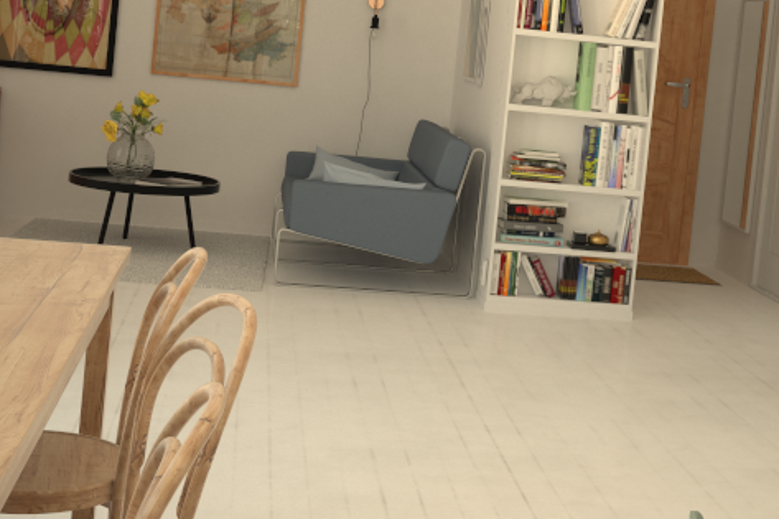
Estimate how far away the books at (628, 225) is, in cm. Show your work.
Opposite edges: (633, 199), (623, 253)
Actual size ≈ 26.2 cm
Apparent size = sqrt((633 - 623)^2 + (253 - 199)^2) = 55 px
Focal length ≈ 1460 px
Depth = focal length * actual size / apparent size = 1460 * 26.2 / 55 = 695.5 cm
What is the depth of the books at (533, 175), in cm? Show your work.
Opposite edges: (509, 172), (565, 178)
Actual size ≈ 26.8 cm
Apparent size = sqrt((565 - 509)^2 + (178 - 172)^2) = 56 px
Depth = focal length * actual size / apparent size = 1460 * 26.8 / 56 = 698.7 cm
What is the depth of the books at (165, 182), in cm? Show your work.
Opposite edges: (135, 183), (203, 183)
Actual size ≈ 34.7 cm
Apparent size = 203 - 135 = 68 px
Depth = focal length * actual size / apparent size = 1460 * 34.7 / 68 = 745.0 cm
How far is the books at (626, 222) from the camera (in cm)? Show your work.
Opposite edges: (630, 198), (623, 253)
Actual size ≈ 26.9 cm
Apparent size = sqrt((630 - 623)^2 + (253 - 198)^2) = 55 px
Depth = focal length * actual size / apparent size = 1460 * 26.9 / 55 = 714.1 cm
